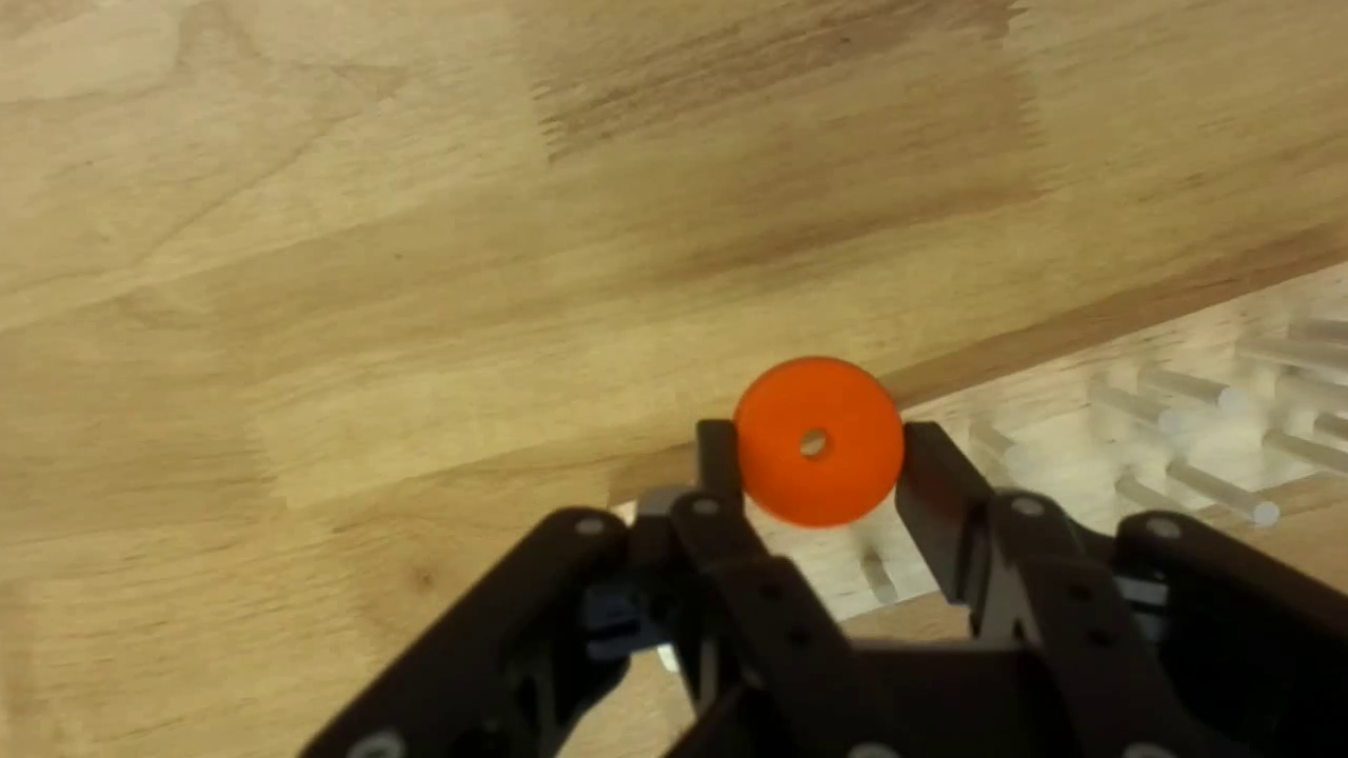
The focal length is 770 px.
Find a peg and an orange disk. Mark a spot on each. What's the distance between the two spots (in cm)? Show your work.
Peg: at (1214, 487), depth ~ 20.4 cm
Orange disk: at (816, 417), depth ~ 16.1 cm
Offset across the image ~ 11.5 cm
Depth offset = 20.4 - 16.1 = 4.3 cm
Straight-line distance = sqrt(offset across the image**2 + depth offset**2) = sqrt(11.5**2 + 4.3**2) = 12.3 cm
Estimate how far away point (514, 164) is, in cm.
22.0
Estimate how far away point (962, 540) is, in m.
0.13
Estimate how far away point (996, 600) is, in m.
0.11
